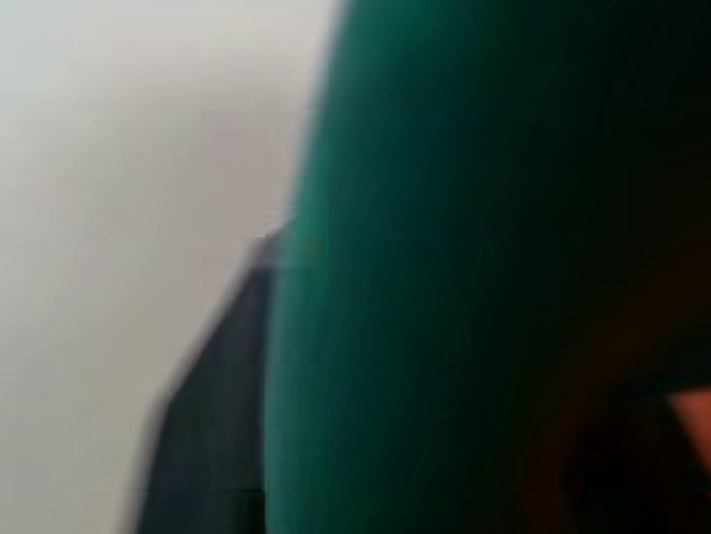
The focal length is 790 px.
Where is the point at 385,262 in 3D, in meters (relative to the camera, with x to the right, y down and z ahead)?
(0.002, 0.000, 0.046)

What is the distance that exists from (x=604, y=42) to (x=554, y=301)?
1.6 cm

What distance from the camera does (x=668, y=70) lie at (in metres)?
0.042

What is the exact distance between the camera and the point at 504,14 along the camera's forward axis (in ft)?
0.140

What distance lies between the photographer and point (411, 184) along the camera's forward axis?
44mm

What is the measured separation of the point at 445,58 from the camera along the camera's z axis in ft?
0.191

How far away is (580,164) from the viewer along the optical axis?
0.043m

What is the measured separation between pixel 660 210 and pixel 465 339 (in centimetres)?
1.4

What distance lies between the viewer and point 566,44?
4.2 cm

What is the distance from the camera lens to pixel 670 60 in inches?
1.64

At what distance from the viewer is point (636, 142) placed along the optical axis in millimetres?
43

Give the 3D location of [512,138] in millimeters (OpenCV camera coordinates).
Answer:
(9, -7, 43)

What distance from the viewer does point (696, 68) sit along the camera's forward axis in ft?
0.138

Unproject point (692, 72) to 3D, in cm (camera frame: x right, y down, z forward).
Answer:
(1.8, -1.0, 4.2)
